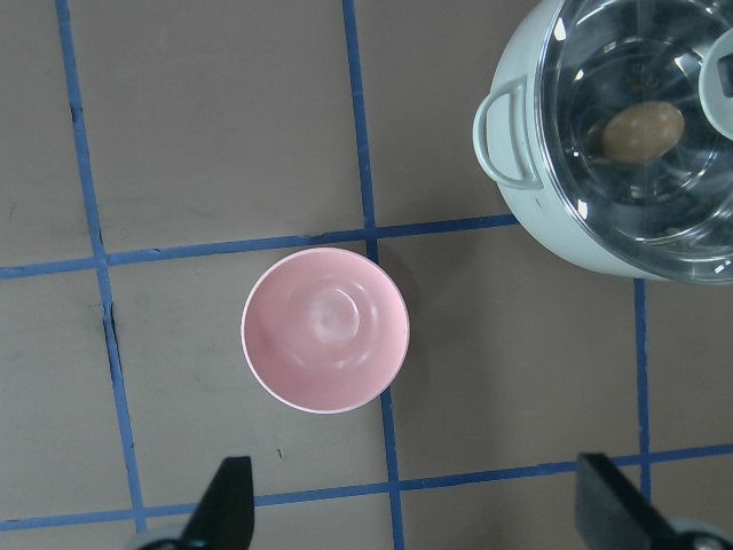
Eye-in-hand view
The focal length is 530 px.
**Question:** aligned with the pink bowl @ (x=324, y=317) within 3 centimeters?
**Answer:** nope

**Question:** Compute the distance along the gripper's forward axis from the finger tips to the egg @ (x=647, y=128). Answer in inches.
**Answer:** roughly 9.7 inches

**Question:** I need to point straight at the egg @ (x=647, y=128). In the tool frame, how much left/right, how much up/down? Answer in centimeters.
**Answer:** 19.3 centimeters to the right, 14.2 centimeters up

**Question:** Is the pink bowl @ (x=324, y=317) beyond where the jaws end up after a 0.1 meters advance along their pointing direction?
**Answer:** yep

